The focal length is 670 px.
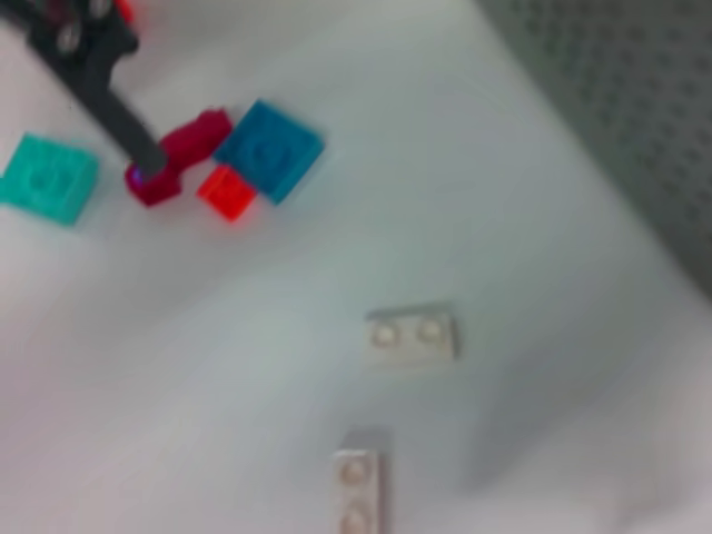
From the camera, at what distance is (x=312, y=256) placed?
26.0 cm

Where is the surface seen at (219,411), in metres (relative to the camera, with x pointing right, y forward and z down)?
(-0.052, 0.246, 0.051)

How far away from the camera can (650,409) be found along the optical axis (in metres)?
0.227

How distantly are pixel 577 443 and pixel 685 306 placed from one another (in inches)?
2.40

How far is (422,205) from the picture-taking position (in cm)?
26.0

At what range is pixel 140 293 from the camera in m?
0.265

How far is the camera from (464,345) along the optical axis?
241mm

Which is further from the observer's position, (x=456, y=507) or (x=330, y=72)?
(x=330, y=72)

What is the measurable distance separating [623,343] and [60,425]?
0.206 m

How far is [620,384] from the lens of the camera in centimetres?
23.0

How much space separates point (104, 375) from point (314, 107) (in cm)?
13.4

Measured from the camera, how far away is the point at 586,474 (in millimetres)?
223

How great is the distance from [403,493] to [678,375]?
0.101 metres

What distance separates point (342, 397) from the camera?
242 mm

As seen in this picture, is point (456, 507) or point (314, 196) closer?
point (456, 507)

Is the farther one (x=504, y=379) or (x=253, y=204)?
(x=253, y=204)

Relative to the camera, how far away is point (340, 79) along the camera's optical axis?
0.282 meters

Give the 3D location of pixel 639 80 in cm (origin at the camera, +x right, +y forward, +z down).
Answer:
(7.8, 19.3, -5.4)

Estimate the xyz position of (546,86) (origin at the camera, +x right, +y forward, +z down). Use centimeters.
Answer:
(6.8, 25.2, -6.9)

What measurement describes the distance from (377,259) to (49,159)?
0.140m
